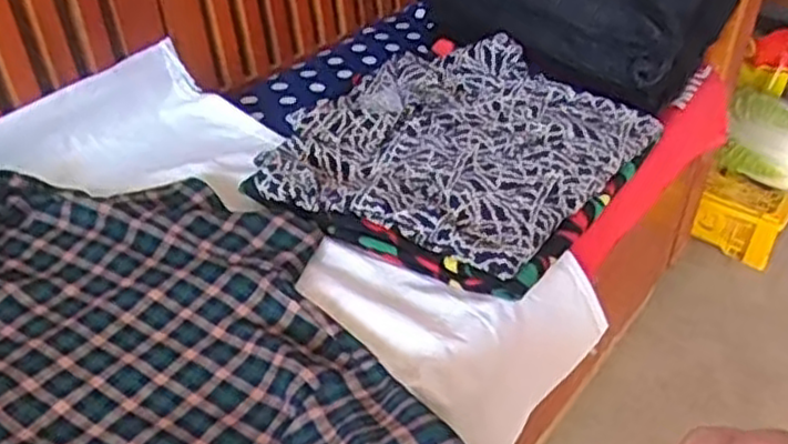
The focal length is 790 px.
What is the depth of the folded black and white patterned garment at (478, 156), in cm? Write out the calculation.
Edges: (246, 182), (659, 122)
Physical size: about 43.6 cm
Size in the image = sqrt((659 - 246)^2 + (182 - 122)^2) = 417 px
Depth = focal length * physical size / size in the image = 790 * 43.6 / 417 = 82.6 cm
